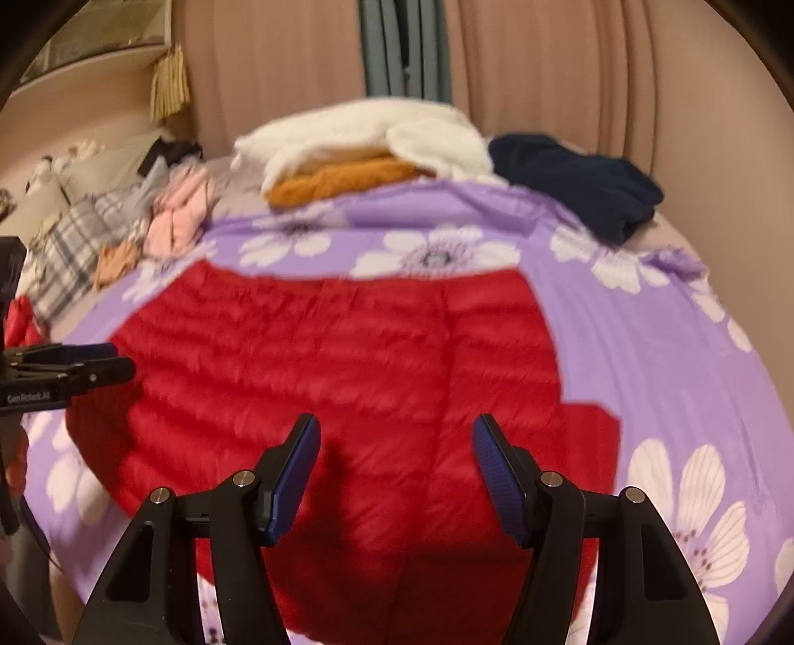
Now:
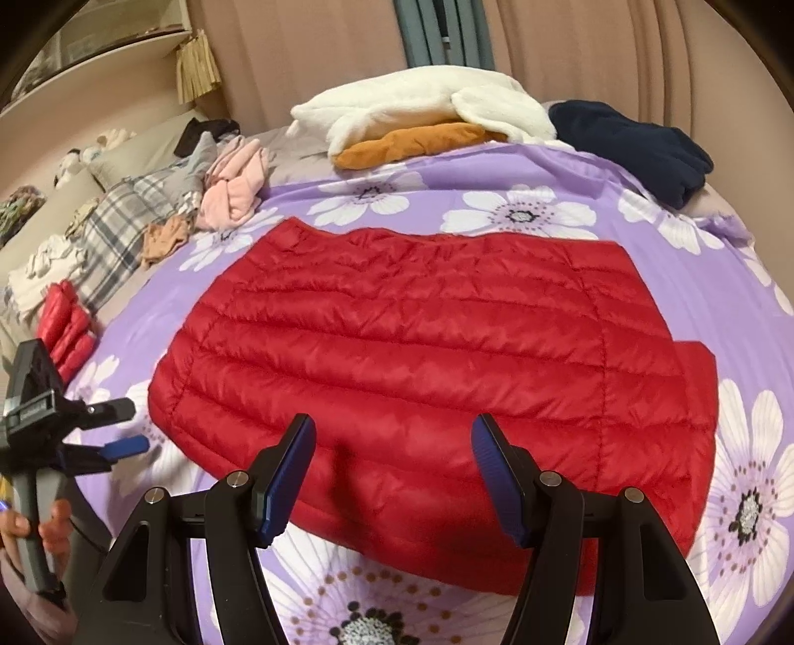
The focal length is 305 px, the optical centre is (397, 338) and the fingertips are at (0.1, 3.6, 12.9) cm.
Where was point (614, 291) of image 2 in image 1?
[492, 341]
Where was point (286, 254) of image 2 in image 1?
[192, 295]
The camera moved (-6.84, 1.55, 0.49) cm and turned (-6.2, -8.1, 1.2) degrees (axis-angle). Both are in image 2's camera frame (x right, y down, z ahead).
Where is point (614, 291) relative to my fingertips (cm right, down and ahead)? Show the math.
Same point in image 1: (492, 341)
Lens distortion: too large to triangulate
Depth ~ 17.8 cm
Right of the camera ~ 15.8 cm
Down from the camera ~ -3.4 cm
Offset = (right, down, depth) - fingertips = (15.8, -3.4, 17.8) - (0.1, 3.6, 12.9) = (15.7, -7.0, 4.9) cm
Would the fingertips close on that exact spot? no
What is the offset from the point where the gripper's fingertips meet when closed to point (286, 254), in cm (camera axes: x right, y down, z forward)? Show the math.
Same point in image 1: (192, 295)
Lens distortion: too large to triangulate
Depth ~ 28.9 cm
Right of the camera ~ -11.4 cm
Down from the camera ~ -8.6 cm
Offset = (right, down, depth) - fingertips = (-11.4, -8.6, 28.9) - (0.1, 3.6, 12.9) = (-11.5, -12.2, 16.0) cm
Would the fingertips close on that exact spot? no
